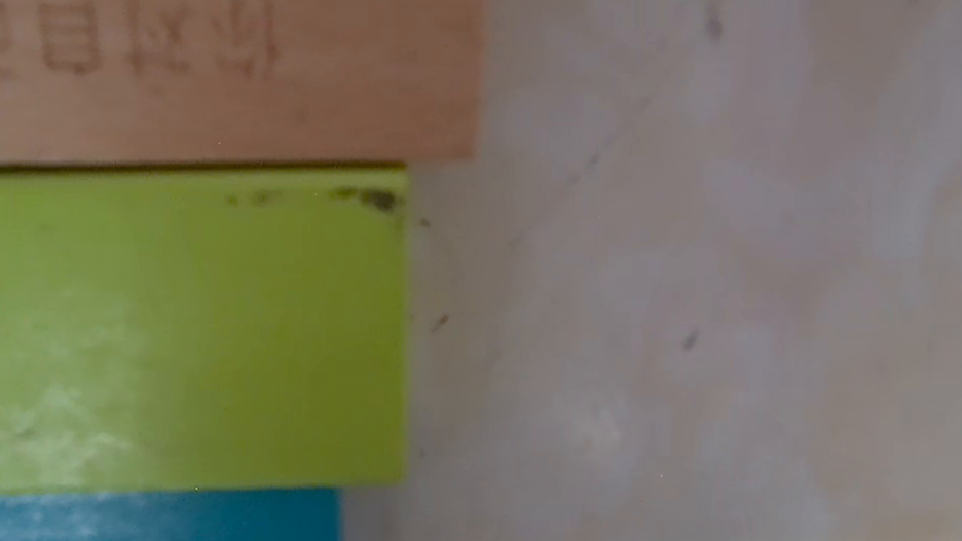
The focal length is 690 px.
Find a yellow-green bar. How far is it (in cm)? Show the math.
Pixel: (13, 333)
Opposite edges: (58, 172), (61, 490)
Apparent span = √((61 - 58)² + (490 - 172)²) = 318 px
True span ≈ 2.9 cm
Distance = focal length · true span / apparent span = 690 · 2.9 / 318 = 6.3 cm
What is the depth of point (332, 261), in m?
0.062
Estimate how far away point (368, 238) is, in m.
0.061
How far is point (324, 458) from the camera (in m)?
0.069
